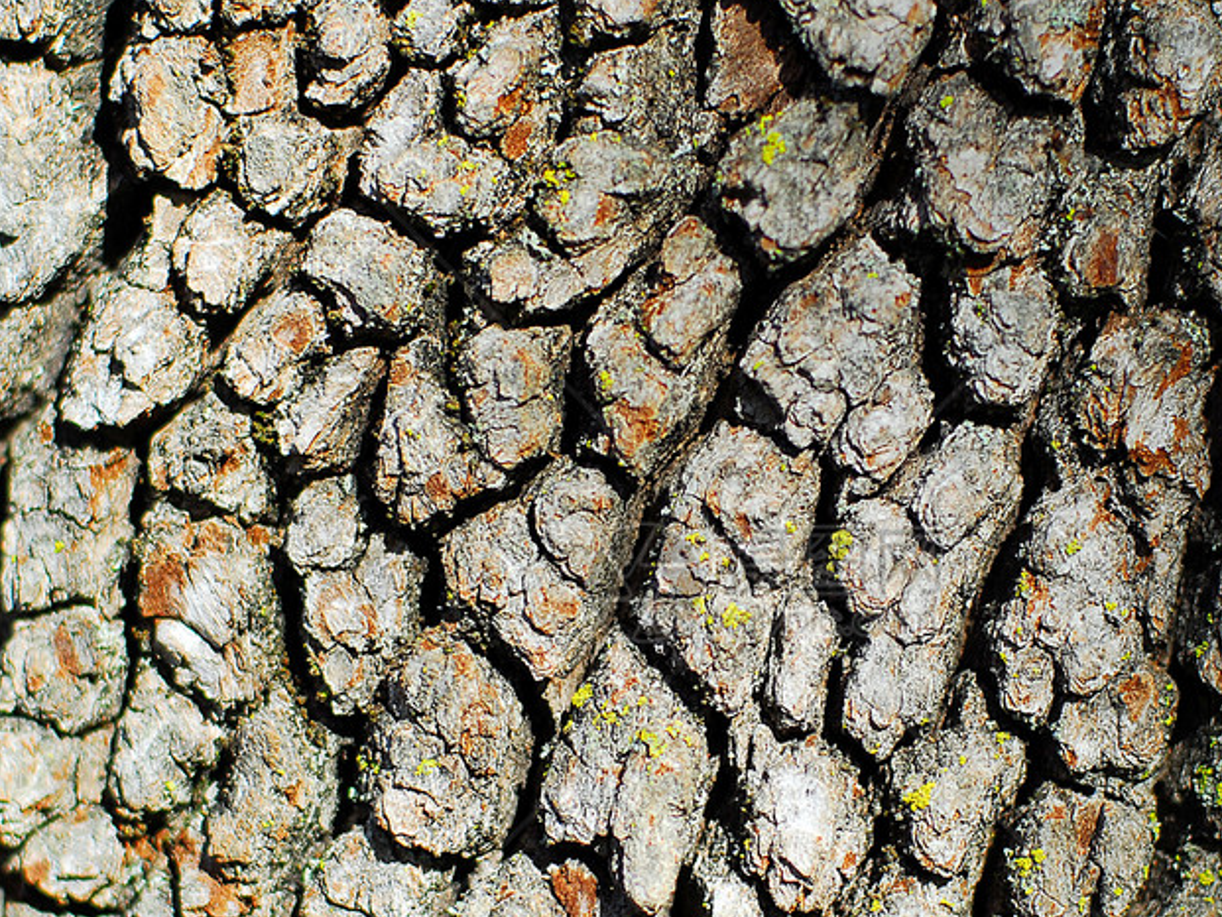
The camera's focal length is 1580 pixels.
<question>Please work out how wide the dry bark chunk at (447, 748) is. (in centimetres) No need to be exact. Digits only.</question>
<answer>3</answer>
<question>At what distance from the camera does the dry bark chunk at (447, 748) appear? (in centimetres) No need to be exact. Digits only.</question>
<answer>31</answer>
